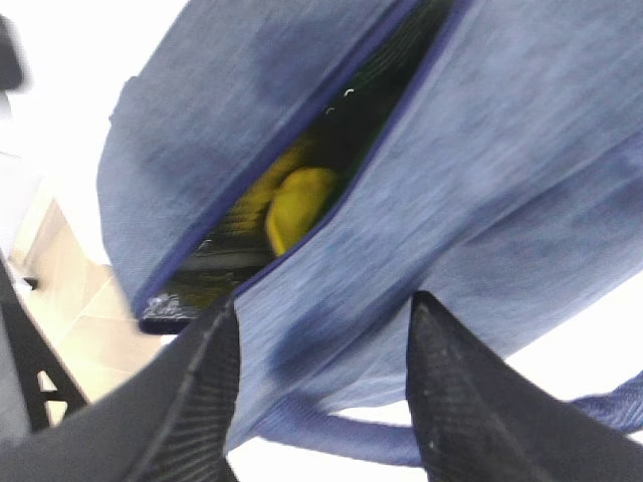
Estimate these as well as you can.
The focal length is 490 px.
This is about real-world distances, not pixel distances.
The straight-line distance between pixel (497, 367) and pixel (454, 464) is 2 cm.
The camera is separated from pixel (118, 407) by 7 cm.
Comparing how far pixel (581, 437) and pixel (196, 366) are from the camera, the farther is pixel (196, 366).
In this image, the depth of pixel (446, 325) is roughly 10 cm.
Looking through the camera, pixel (454, 464) is about 8 cm away.
Seen from the camera, pixel (497, 367) lies at a depth of 8 cm.
Measured in 3D, the distance from pixel (118, 407) to pixel (446, 325) is 6 cm.
